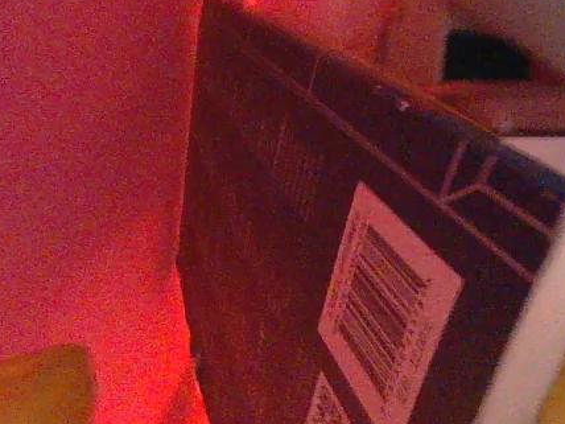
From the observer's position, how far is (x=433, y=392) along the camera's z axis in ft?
0.23

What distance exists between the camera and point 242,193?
0.428 feet

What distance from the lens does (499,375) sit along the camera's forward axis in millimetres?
59

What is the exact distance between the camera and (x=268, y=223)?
11.4 centimetres

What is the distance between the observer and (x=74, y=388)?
0.270ft

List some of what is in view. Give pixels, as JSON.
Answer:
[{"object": "white barcode label", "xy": [390, 312]}]

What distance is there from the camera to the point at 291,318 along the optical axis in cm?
10.3

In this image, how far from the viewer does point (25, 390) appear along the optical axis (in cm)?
7.4

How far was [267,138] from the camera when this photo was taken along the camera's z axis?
0.377 ft
